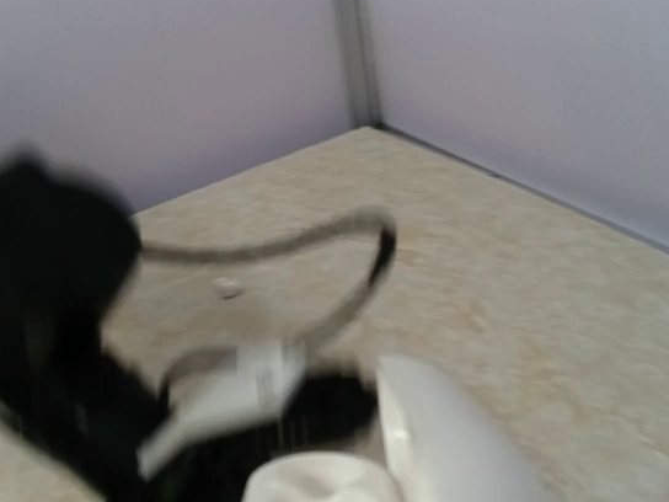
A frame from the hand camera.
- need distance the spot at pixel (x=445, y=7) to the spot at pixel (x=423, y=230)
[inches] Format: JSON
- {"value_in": 12.2}
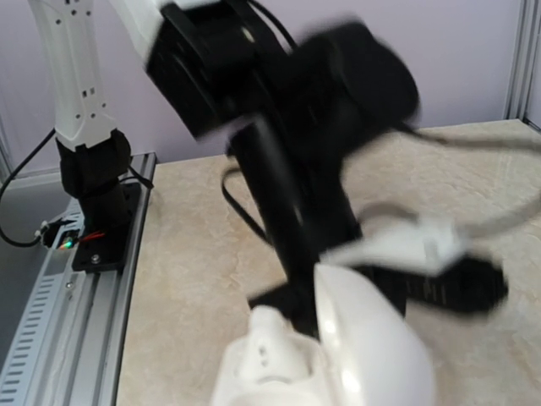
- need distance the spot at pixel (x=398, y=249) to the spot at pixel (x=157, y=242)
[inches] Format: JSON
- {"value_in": 15.8}
